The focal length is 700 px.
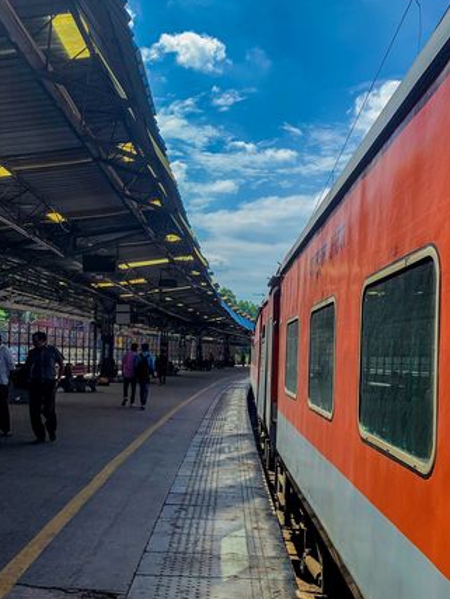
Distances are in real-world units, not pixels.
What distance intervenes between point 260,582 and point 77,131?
22.5 feet

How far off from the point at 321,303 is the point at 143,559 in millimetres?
2375

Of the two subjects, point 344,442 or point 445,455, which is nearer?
point 445,455

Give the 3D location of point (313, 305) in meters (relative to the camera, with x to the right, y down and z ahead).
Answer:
(0.68, 0.05, 5.42)

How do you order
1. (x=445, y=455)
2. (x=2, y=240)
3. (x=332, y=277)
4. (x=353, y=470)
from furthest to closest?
(x=2, y=240) → (x=332, y=277) → (x=353, y=470) → (x=445, y=455)

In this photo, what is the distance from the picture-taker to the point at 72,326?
54.3 metres

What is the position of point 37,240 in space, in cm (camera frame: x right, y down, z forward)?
(-434, -135, 1645)

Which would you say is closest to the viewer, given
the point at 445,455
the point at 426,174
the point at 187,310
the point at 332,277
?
the point at 445,455

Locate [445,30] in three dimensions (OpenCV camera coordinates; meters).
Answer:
(0.73, -0.89, 2.42)

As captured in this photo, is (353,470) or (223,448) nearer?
(353,470)

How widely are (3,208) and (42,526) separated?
973 centimetres

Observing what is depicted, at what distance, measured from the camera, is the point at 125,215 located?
1640 cm

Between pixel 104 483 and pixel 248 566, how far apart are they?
3.30 metres

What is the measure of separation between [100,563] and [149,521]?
53.0 inches

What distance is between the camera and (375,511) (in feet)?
9.73

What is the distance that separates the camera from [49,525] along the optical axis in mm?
6107

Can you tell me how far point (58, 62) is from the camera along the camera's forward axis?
8416 mm

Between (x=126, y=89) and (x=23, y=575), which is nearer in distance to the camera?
(x=23, y=575)

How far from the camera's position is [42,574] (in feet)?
15.8

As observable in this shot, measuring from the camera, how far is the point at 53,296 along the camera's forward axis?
108 feet

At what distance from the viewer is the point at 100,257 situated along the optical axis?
18.3m

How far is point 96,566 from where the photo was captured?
505 centimetres

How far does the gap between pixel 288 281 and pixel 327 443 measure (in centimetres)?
359
